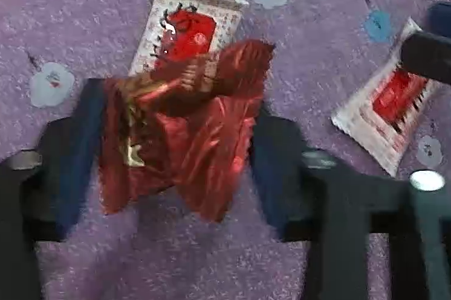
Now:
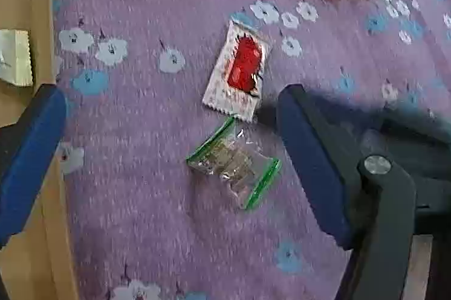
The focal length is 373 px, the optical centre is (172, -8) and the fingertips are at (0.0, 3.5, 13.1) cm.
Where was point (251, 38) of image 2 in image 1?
[192, 8]
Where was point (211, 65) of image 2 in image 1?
[121, 72]
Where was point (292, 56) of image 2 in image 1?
[275, 8]
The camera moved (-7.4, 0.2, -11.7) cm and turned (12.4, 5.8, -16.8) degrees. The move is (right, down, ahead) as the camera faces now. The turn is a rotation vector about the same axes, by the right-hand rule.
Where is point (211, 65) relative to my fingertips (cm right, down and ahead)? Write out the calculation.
Match in image 1: (121, 72)
Lens distortion: small
Without the rotation = (121, 72) rotated by (-12.4, -5.8, 16.8) degrees = (42, 137)
Shift in x = 42 - 211 = -169 px
Pixels from centre = 42 - 172 = -130 px
Depth = (focal length · move right - pixels from centre · move ahead) / shift = (373 · (-7.4) - (-130) · (-11.7)) / (-169) = (-2760.2 - 1521) / (-169) = -4281.2 / (-169) = 25.3 cm
Right of the camera ≈ 2.7 cm
Down from the camera ≈ 5.1 cm
From the fingertips = (right, down, depth) - fingertips = (2.7, 5.1, 25.3) - (0.0, 3.5, 13.1) = (2.7, 1.6, 12.2) cm
Between the fingers? no
